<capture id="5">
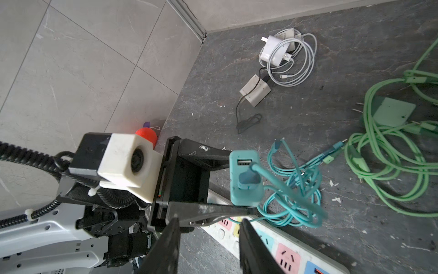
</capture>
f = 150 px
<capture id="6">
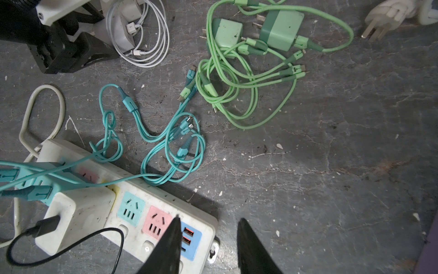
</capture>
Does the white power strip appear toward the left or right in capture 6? Left
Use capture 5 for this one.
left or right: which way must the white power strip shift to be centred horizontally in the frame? Left
